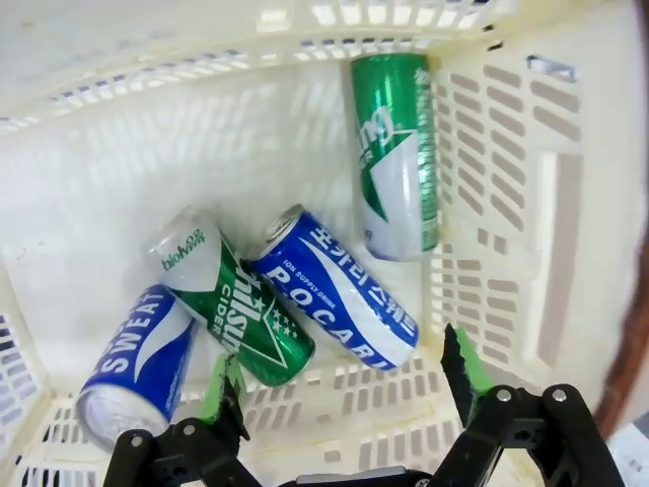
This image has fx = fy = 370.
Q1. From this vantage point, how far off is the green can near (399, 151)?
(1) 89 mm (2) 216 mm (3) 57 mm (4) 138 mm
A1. 2

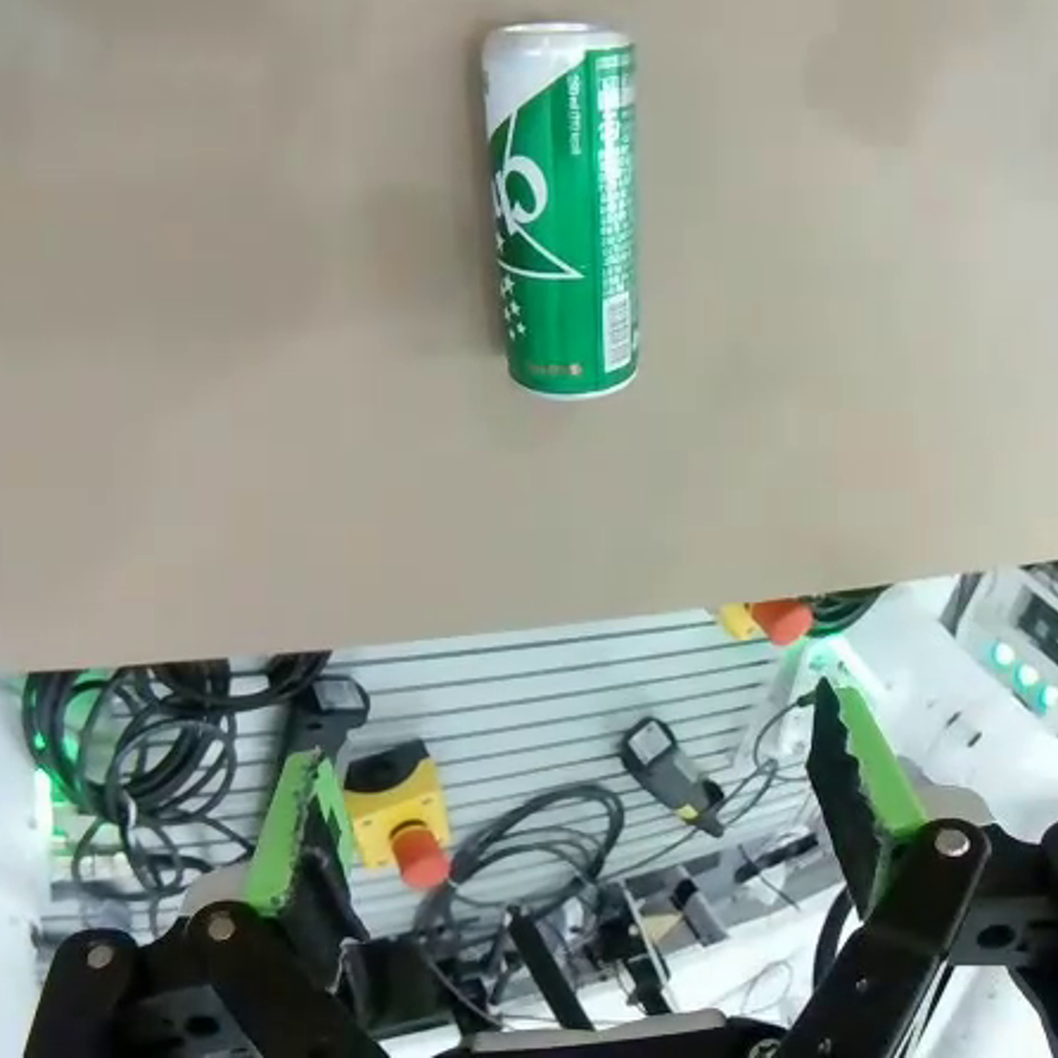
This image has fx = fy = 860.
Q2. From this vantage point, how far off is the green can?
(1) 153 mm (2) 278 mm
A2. 2

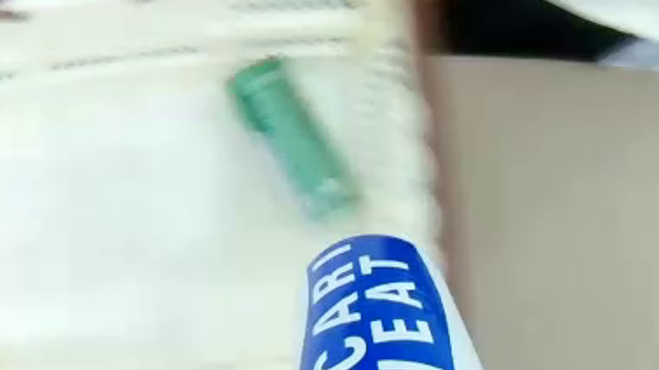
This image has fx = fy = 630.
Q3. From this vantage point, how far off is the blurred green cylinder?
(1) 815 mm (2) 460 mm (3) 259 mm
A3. 2

